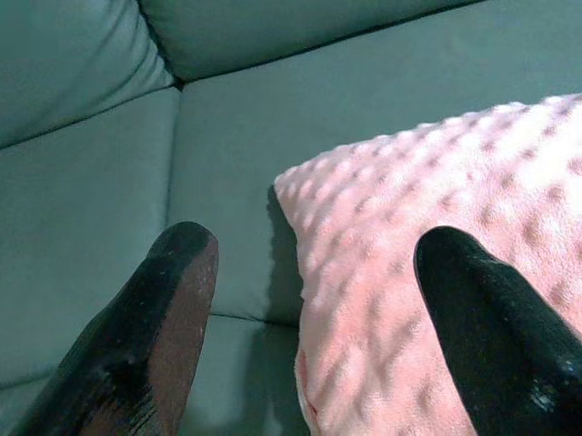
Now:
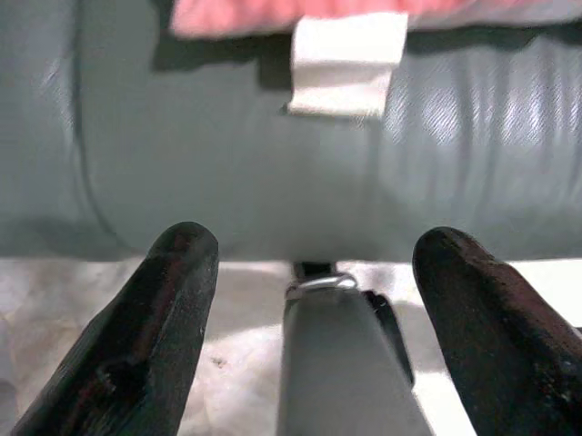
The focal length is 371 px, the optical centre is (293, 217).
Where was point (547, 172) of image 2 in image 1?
out of view
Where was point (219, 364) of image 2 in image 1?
out of view
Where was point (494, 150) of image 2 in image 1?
out of view
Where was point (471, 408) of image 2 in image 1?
on the gripper
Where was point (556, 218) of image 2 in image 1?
out of view
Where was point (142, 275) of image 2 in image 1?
on the gripper
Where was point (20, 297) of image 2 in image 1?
out of view
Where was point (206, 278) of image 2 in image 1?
on the gripper
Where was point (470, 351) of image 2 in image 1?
on the gripper
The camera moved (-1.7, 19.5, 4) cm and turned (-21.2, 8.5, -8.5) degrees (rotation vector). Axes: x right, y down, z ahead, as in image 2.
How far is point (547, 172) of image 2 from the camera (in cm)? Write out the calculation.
Match in image 1: out of view, so can't triangulate
Depth by eye ≈ 19.8 cm
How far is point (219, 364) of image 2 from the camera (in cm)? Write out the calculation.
Match in image 1: out of view, so can't triangulate
Depth by eye ≈ 66.5 cm
